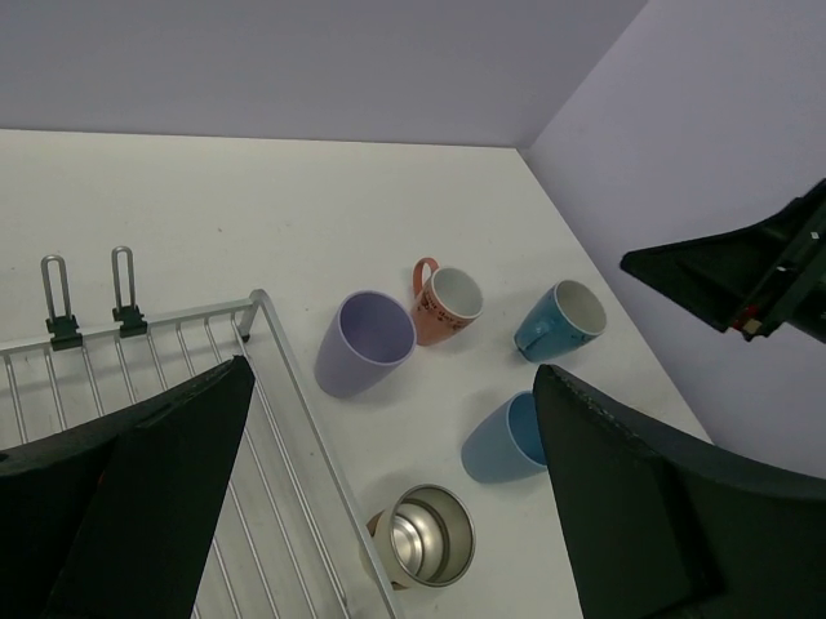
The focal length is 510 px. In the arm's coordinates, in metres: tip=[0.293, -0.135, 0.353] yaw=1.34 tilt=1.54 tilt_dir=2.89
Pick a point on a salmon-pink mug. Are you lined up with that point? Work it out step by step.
Salmon-pink mug: at (457, 310)
Spot straight below the gripper: (212, 571)
Offset right in the image ≈ 0.200 m
Offset up in the image ≈ 0.288 m
Image right, in the arm's axes = (cos(yaw), sin(yaw)) = (cos(1.34), sin(1.34)) = (0.229, 0.973)
Image up, in the arm's axes = (-sin(yaw), cos(yaw)) = (-0.973, 0.229)
Move = offset right · image right + offset up · image up = 0.200 · (0.229, 0.973) + 0.288 · (-0.973, 0.229) = (-0.234, 0.261) m
Target = tip + move = (0.293, -0.135) + (-0.234, 0.261) = (0.059, 0.126) m
Distance to move = √((-0.234)² + 0.261²) = 0.351 m
Lined up (within 0.02 m)? 0.351 ≥ 0.02, so no
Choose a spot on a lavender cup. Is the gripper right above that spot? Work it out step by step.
Lavender cup: at (371, 334)
Spot straight below the gripper: (212, 571)
Offset right in the image ≈ 0.095 m
Offset up in the image ≈ 0.218 m
Image right, in the arm's axes = (cos(yaw), sin(yaw)) = (cos(1.34), sin(1.34)) = (0.229, 0.973)
Image up, in the arm's axes = (-sin(yaw), cos(yaw)) = (-0.973, 0.229)
Move = offset right · image right + offset up · image up = 0.095 · (0.229, 0.973) + 0.218 · (-0.973, 0.229) = (-0.190, 0.142) m
Target = tip + move = (0.293, -0.135) + (-0.190, 0.142) = (0.103, 0.007) m
Distance to move = √((-0.190)² + 0.142²) = 0.237 m
Lined up (within 0.02 m)? 0.237 ≥ 0.02, so no
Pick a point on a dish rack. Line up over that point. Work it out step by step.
Dish rack: at (293, 555)
Spot straight below the gripper: (212, 571)
Offset right in the image ≈ 0.062 m
Offset up in the image ≈ 0.018 m
Image right, in the arm's axes = (cos(yaw), sin(yaw)) = (cos(1.34), sin(1.34)) = (0.229, 0.973)
Image up, in the arm's axes = (-sin(yaw), cos(yaw)) = (-0.973, 0.229)
Move = offset right · image right + offset up · image up = 0.062 · (0.229, 0.973) + 0.018 · (-0.973, 0.229) = (-0.003, 0.064) m
Target = tip + move = (0.293, -0.135) + (-0.003, 0.064) = (0.290, -0.071) m
Distance to move = √((-0.003)² + 0.064²) = 0.064 m
Lined up before moving (within 0.02 m)? 0.064 ≥ 0.02, so no
